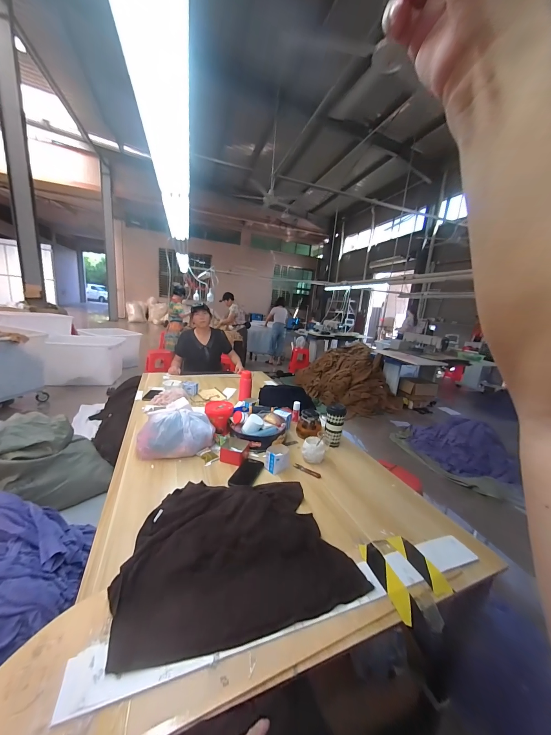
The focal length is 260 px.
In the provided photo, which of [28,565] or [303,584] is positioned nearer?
[303,584]

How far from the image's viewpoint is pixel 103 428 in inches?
92.31

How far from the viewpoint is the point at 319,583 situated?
1.950 ft

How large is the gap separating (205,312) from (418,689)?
8.141 feet

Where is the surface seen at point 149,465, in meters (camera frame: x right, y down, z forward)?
(-0.467, 0.362, 0.978)

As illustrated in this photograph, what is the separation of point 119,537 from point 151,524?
0.07 m

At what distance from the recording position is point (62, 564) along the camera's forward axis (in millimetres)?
1060

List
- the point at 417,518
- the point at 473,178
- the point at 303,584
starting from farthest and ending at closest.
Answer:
the point at 417,518 → the point at 303,584 → the point at 473,178

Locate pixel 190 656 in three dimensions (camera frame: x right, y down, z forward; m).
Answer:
(-0.151, 0.514, 0.469)

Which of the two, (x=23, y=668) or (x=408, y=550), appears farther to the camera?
(x=408, y=550)

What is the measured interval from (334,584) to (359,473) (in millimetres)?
525

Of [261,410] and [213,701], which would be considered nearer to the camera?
[213,701]

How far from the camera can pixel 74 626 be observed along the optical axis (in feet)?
1.58

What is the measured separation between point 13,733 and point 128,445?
2.619 ft

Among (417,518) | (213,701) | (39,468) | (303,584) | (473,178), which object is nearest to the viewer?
(473,178)

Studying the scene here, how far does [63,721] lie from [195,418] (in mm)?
785

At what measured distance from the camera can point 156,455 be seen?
0.99 metres

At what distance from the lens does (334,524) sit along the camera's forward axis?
79.1cm

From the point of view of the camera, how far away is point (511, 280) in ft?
0.51

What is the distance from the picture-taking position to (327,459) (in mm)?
1089

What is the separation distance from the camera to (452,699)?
0.84m

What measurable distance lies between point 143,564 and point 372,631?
19.51 inches

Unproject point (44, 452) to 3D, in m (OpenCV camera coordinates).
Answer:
(-1.395, 0.511, 1.590)
